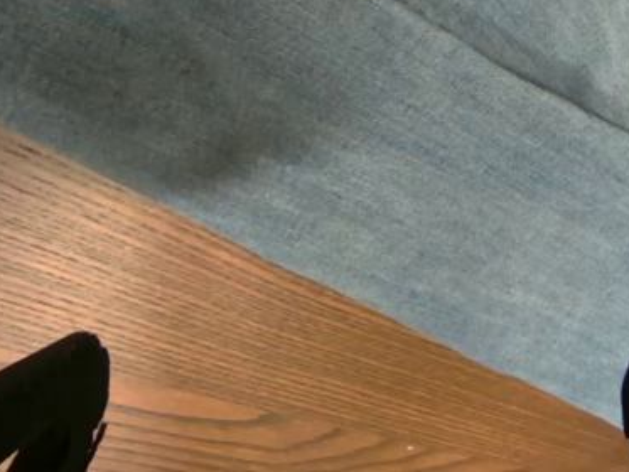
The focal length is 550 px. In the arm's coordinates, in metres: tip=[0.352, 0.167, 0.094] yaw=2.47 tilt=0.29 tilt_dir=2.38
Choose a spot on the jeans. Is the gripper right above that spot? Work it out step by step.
Jeans: at (459, 110)
Going straight down, the gripper lands at: (279, 135)
Error right in the picture ≈ 0.065 m
Error up in the picture ≈ 0.002 m
Picture right, in the arm's axes = (cos(yaw), sin(yaw)) = (cos(2.47), sin(2.47)) = (-0.783, 0.622)
Picture up, in the arm's axes = (-sin(yaw), cos(yaw)) = (-0.622, -0.783)
Move = error right * picture right + error up * picture up = 0.065 * (-0.783, 0.622) + 0.002 * (-0.622, -0.783) = (-0.052, 0.039) m
Goal = tip + move = (0.352, 0.167) + (-0.052, 0.039) = (0.300, 0.206) m
Length of the move = sqrt((-0.052)^2 + 0.039^2) = 0.065 m
Lined up (within 0.02 m)? 0.065 >= 0.02, so no
